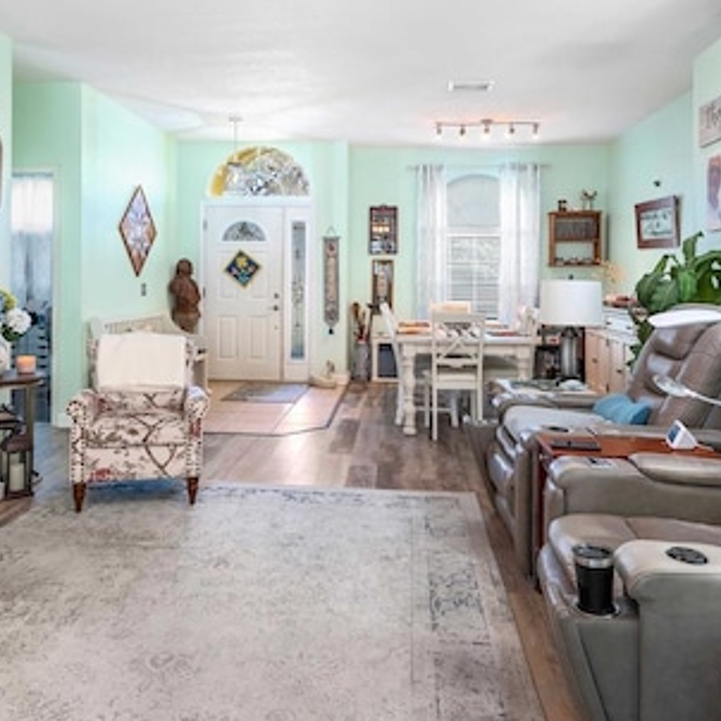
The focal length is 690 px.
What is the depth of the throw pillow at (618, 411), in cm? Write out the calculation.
Edges: (593, 406), (651, 410)
Physical size ~ 27.4 cm
Size in pixels = sqrt((651 - 593)**2 + (410 - 406)**2) = 58 px
Distance from the camera = focal length * physical size / size in pixels = 690 * 27.4 / 58 = 326.0 cm
